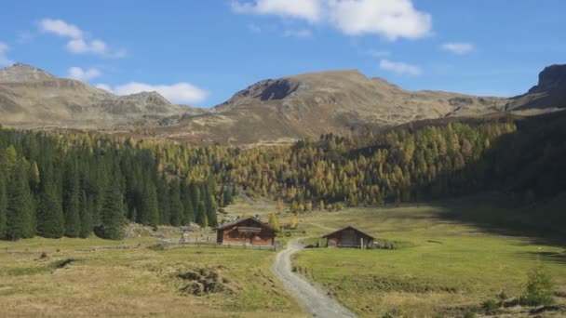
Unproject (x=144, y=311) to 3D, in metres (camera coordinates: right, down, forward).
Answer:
(-11.04, 12.16, 43.69)

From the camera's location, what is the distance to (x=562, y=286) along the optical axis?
2226 inches

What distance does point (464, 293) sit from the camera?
5506cm

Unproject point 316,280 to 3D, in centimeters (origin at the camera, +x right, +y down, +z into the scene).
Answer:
(386, 1382, 6219)

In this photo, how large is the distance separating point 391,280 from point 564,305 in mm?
23201

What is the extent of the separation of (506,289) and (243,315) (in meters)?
29.2

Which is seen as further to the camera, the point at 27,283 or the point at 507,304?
the point at 27,283

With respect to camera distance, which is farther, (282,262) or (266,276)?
(282,262)

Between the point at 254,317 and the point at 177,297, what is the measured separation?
12917 mm

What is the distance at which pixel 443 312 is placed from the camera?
1762 inches

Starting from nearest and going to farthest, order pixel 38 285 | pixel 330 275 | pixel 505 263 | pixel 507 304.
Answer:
pixel 507 304
pixel 38 285
pixel 330 275
pixel 505 263

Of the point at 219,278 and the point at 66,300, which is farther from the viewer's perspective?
the point at 219,278

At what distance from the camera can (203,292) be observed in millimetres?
53562

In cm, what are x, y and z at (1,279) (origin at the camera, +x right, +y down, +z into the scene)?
(-3043, 1303, 5909)

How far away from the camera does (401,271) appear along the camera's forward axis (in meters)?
66.0

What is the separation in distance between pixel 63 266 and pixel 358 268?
3755cm

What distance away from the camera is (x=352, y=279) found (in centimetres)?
6078

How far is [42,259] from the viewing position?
76.1 m

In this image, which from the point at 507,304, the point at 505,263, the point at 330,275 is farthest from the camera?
the point at 505,263

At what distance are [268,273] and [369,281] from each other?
1265 centimetres

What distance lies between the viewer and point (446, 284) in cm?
5784

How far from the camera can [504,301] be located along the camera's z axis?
45.8m

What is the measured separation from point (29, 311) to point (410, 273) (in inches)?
1619
